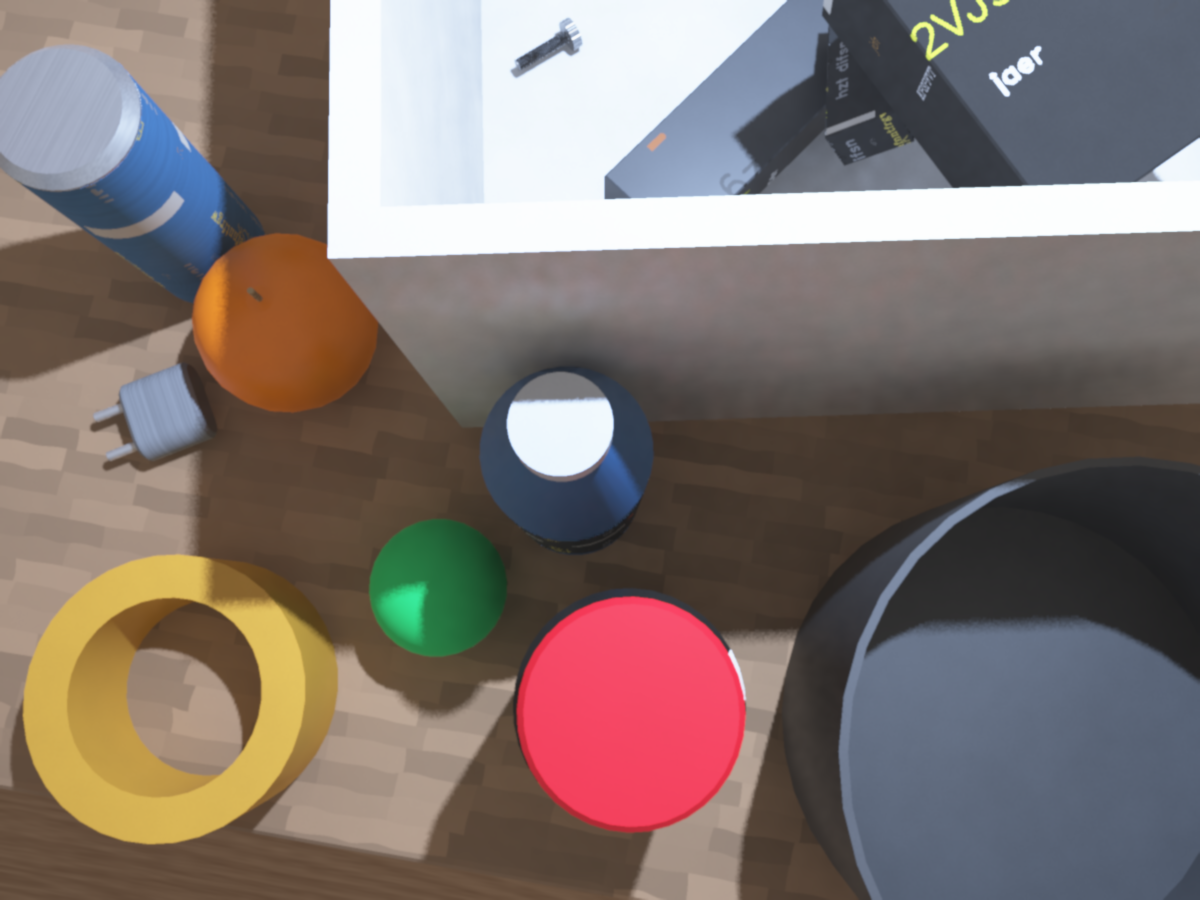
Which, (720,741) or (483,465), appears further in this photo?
(483,465)

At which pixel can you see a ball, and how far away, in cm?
[438, 587], 37.5 cm

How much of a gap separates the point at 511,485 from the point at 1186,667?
317 millimetres

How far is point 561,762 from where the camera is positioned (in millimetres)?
273

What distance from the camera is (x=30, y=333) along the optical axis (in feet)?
1.476

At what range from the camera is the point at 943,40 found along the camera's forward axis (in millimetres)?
309

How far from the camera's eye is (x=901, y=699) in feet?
1.376

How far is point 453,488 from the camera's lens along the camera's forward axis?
1.437 feet

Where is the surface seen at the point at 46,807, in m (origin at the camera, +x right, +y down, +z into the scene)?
(-0.664, 0.429, 1.159)

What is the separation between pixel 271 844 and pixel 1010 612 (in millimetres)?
1007

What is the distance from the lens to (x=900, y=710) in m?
0.419

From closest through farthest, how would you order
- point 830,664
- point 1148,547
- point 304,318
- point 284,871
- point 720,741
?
point 720,741, point 830,664, point 304,318, point 1148,547, point 284,871

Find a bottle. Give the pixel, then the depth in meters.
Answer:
(567, 454), 0.273 meters

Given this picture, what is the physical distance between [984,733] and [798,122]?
0.277 meters

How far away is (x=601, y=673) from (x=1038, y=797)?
0.807ft

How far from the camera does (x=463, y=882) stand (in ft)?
3.755

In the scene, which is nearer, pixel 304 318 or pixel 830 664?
pixel 830 664

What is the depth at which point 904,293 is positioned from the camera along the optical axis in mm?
266

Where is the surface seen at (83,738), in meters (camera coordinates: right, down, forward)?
(-0.204, 0.114, 0.382)
